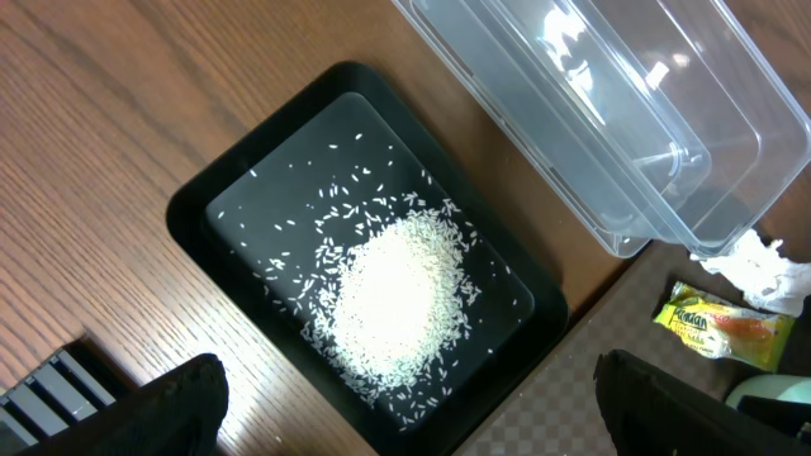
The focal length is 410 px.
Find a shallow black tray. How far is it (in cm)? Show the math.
Position in the image: (347, 103)
Edges: (252, 131), (504, 397)
Apparent span = sqrt((504 - 252)**2 + (397 - 131)**2) = 366 px
Actual span ~ 29.2 cm
Distance from the camera = focal length * actual span / apparent span = 410 * 29.2 / 366 = 32.7 cm
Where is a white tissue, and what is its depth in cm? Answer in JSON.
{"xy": [773, 280], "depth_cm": 38.5}
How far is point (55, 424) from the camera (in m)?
0.30
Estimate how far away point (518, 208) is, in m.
0.36
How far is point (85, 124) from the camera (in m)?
0.31
